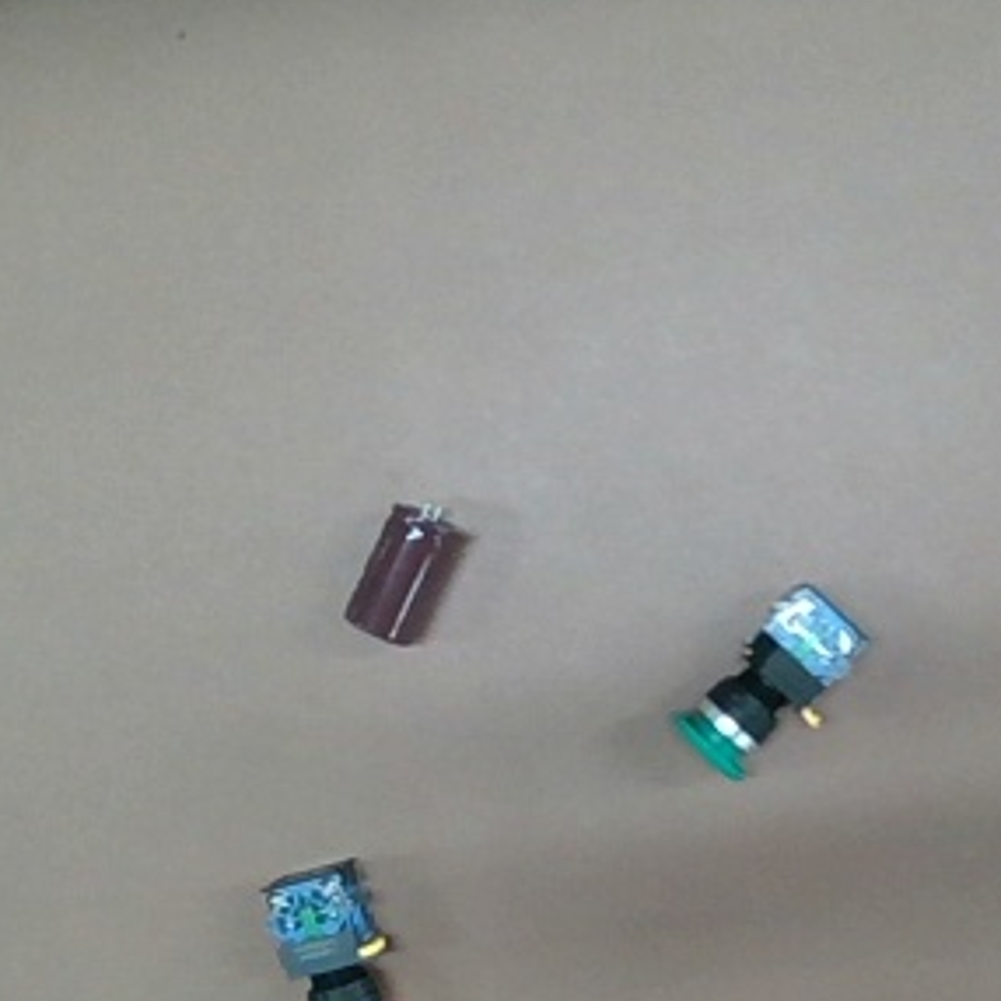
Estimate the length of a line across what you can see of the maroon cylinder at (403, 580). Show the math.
True span ≈ 5.5 cm
Edges: (378, 638), (435, 510)
Apparent span = √((435 − 378)² + (638 − 510)²) = 140 px
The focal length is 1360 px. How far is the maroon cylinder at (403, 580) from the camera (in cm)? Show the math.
Distance = focal length × true span ÷ apparent span = 1360 × 5.5 ÷ 140 = 53.4 cm
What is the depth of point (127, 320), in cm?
55.5
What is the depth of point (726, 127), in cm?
53.3
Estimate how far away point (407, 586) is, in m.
0.533
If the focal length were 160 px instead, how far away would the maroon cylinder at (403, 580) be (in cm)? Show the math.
Distance = focal length × true span ÷ apparent span = 160 × 5.5 ÷ 140 = 6.3 cm
